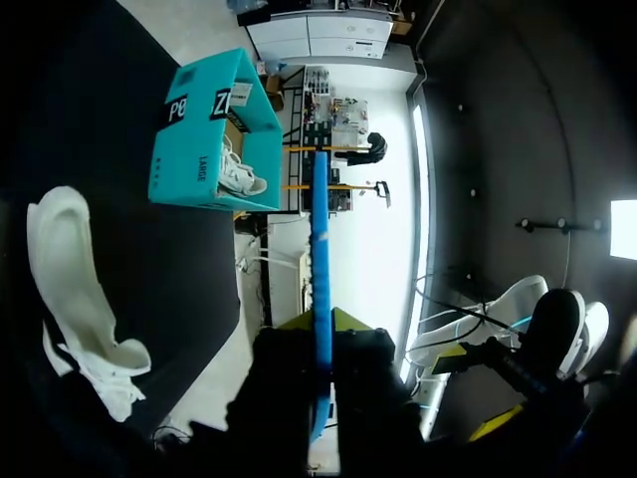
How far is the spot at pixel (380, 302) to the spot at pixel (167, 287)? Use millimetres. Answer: Around 3335 mm.
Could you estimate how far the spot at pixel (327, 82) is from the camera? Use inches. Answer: It's about 108.8 in away.
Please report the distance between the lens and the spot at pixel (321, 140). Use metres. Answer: Its depth is about 2.666 m.
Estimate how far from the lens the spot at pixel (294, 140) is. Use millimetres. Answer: 2886 mm from the camera.
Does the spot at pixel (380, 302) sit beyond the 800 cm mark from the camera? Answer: No
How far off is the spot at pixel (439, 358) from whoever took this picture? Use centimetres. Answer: Estimated at 14.2 cm.
